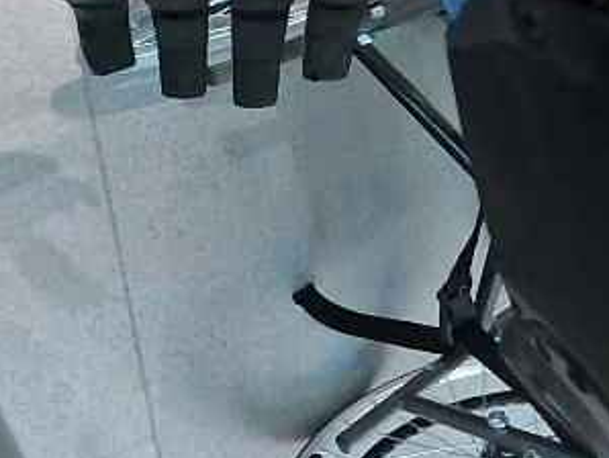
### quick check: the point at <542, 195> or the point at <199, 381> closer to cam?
The point at <542, 195>.

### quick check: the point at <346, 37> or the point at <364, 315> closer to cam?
The point at <346, 37>.

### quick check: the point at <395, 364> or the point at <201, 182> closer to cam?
The point at <201, 182>.

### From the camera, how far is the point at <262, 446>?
81.4 cm.

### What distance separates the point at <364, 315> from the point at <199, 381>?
21.0 cm.

